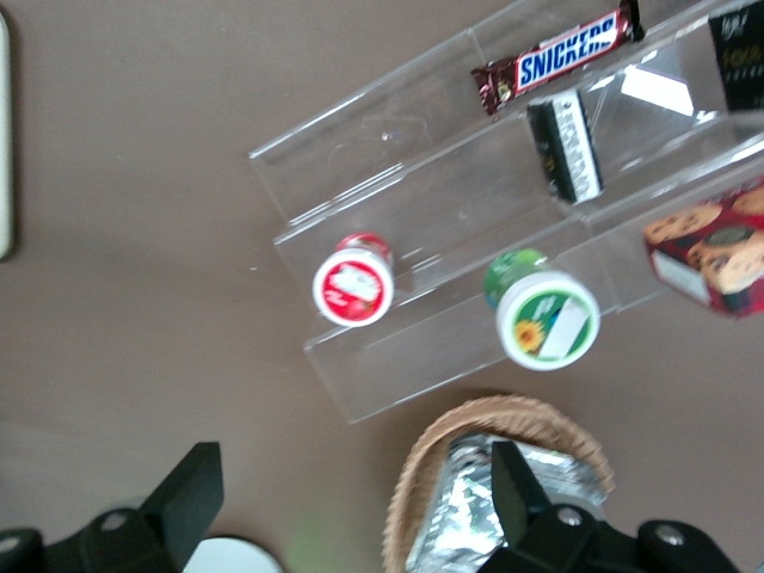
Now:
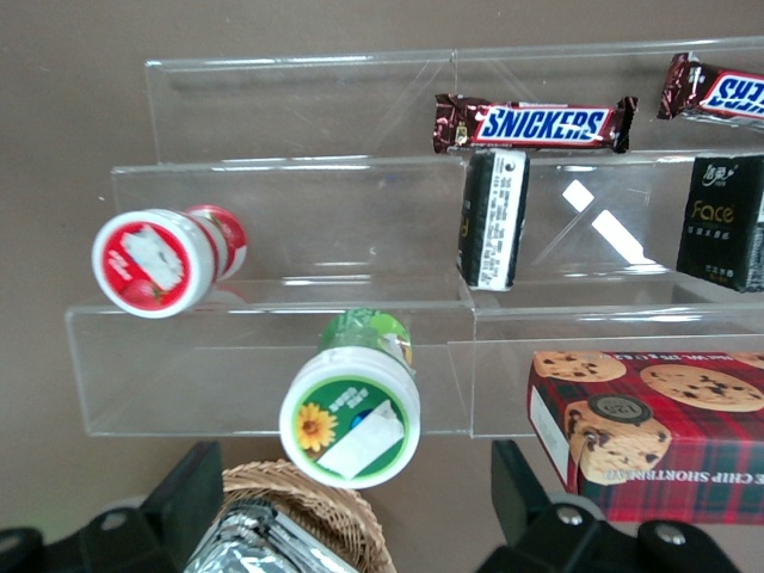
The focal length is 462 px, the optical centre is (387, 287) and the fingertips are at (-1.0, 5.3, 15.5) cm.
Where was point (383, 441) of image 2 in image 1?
[576, 325]
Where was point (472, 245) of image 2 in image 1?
[561, 174]
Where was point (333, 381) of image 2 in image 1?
[529, 301]
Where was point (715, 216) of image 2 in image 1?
[745, 58]
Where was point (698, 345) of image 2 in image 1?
out of view
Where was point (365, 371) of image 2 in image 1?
[547, 285]
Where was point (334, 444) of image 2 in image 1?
[546, 340]
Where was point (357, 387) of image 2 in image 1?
[545, 298]
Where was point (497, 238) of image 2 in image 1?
[578, 160]
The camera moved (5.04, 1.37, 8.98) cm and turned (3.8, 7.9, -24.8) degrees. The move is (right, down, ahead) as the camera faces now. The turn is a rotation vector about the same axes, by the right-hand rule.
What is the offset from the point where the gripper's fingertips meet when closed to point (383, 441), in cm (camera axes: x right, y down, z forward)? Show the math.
In image 1: (576, 325)
Lens distortion: small
Without the rotation = (576, 325) rotated by (-3.8, -7.9, 24.8) degrees = (471, 414)
Parallax in x = 471 - 383 = 88 px
Pixels from centre = 471 - 387 = 84 px
Depth = (focal length * move right - pixels from centre * move ahead) / parallax = (462 * 5.04 - 84 * 8.98) / 88 = (2328.48 - 754.32) / 88 = 1574.16 / 88 = 17.9 cm
Right of the camera = (x - centre x) * depth / focal length = (383 - 387) * 17.9 / 462 = -0.2 cm
Down from the camera = (y - centre y) * depth / focal length = (441 - 287) * 17.9 / 462 = 6.0 cm
Offset = (right, down, depth) - fingertips = (-0.2, 6.0, 17.9) - (-1.0, 5.3, 15.5) = (0.8, 0.7, 2.4) cm
If I closed now, would that point be between the fingertips? no
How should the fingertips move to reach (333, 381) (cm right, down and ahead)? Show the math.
In image 1: (529, 301)
Lens distortion: small
Without the rotation = (529, 301) rotated by (-3.8, -7.9, 24.8) degrees = (440, 374)
Parallax in x = 440 - 333 = 107 px
Pixels from centre = 440 - 387 = 53 px
Depth = (focal length * move right - pixels from centre * move ahead) / parallax = (462 * 5.04 - 53 * 8.98) / 107 = (2328.48 - 475.94) / 107 = 1852.54 / 107 = 17.3 cm
Right of the camera = (x - centre x) * depth / focal length = (333 - 387) * 17.3 / 462 = -2.0 cm
Down from the camera = (y - centre y) * depth / focal length = (381 - 287) * 17.3 / 462 = 3.5 cm
Offset = (right, down, depth) - fingertips = (-2.0, 3.5, 17.3) - (-1.0, 5.3, 15.5) = (-1.0, -1.8, 1.8) cm
If I closed now, would that point be between the fingertips? no
